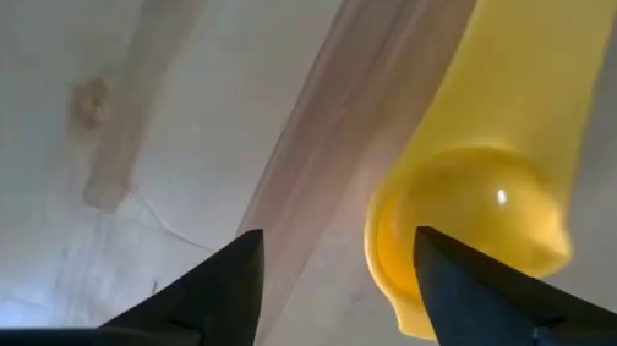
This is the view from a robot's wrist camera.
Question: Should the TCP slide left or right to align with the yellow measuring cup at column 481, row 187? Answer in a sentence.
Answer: The yellow measuring cup at column 481, row 187 lies to the gripper's right.

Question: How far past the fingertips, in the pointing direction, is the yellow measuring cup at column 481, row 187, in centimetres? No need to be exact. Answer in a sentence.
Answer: Measured along the approach axis, the fingertips are short of the yellow measuring cup at column 481, row 187 by 1 cm.

